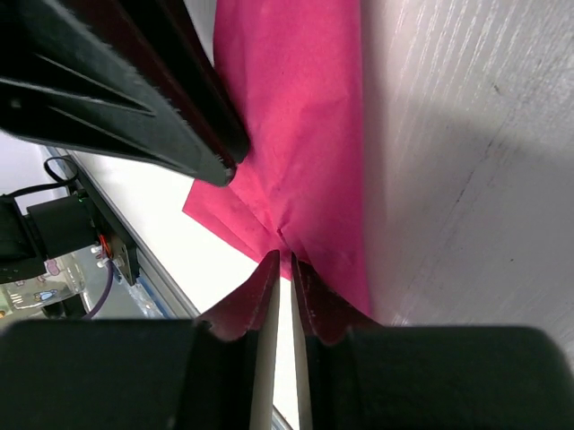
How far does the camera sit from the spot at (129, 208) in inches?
12.9 inches
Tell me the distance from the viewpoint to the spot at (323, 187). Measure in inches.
4.7 inches
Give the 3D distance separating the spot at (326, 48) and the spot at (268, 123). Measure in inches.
1.4 inches
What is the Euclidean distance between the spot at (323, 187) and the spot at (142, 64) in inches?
2.7 inches
